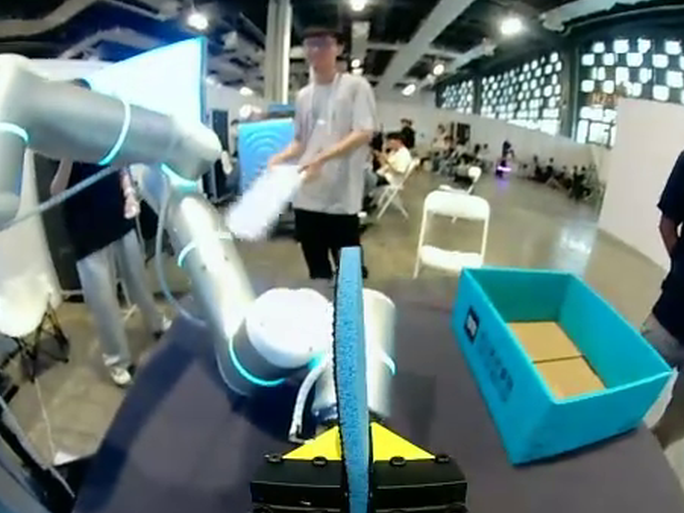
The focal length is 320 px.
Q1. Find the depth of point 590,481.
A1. Depth: 26.9 centimetres.

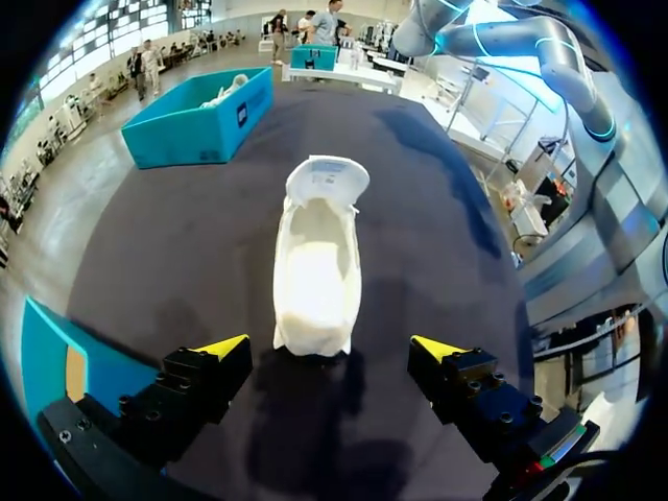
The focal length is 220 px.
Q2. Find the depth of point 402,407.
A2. Depth: 22.7 centimetres.

